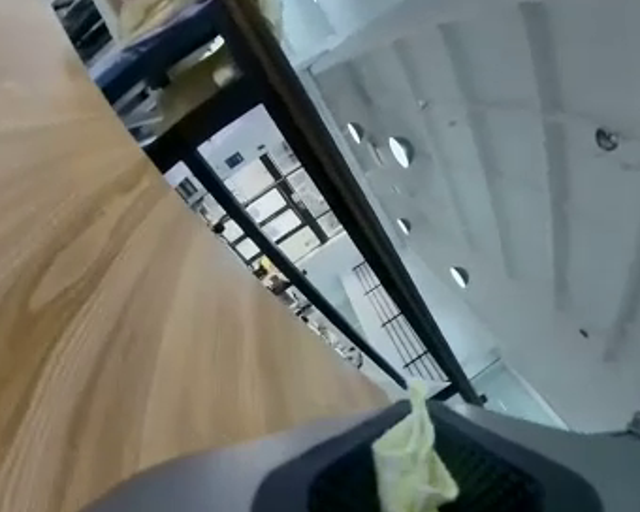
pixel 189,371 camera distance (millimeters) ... 264
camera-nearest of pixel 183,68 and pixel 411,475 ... pixel 411,475
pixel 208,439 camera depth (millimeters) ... 225
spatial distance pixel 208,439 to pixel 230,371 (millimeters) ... 95
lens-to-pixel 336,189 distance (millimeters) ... 597
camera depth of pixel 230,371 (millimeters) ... 316
